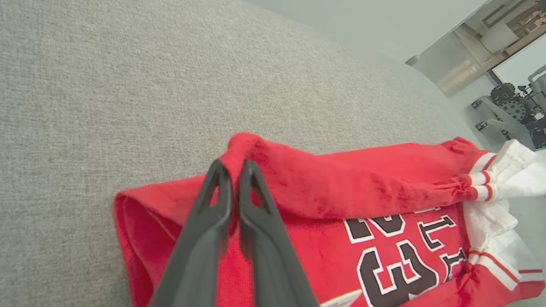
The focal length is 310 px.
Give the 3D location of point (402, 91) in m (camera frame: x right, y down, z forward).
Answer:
(0.183, -0.088, 0.468)

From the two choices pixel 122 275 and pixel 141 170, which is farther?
pixel 141 170

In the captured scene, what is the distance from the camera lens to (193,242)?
0.226ft

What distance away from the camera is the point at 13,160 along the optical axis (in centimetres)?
11.0

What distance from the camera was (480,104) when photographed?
2.252m

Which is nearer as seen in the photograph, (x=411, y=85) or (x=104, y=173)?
(x=104, y=173)

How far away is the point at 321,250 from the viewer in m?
0.193

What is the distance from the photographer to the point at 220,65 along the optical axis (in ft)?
0.748

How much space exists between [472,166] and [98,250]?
0.326 metres

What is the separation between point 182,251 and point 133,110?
118 mm

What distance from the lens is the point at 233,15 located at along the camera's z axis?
295 millimetres

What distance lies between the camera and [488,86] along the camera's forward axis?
3.112 metres

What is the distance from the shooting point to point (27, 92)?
127mm

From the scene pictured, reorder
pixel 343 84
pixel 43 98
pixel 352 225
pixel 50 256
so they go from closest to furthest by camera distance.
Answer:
pixel 50 256, pixel 43 98, pixel 352 225, pixel 343 84

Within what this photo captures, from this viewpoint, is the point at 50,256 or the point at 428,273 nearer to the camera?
the point at 50,256

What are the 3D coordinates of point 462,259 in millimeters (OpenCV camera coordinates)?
(161, 91, 284)

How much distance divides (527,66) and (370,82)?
3.549 metres

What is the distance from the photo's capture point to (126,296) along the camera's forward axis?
0.376 ft

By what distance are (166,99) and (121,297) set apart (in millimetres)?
111

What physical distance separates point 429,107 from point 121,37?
47.1 cm

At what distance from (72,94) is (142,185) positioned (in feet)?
0.197

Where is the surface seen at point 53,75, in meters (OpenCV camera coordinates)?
(-0.112, -0.040, 0.139)

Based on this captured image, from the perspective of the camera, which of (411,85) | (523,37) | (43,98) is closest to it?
(43,98)
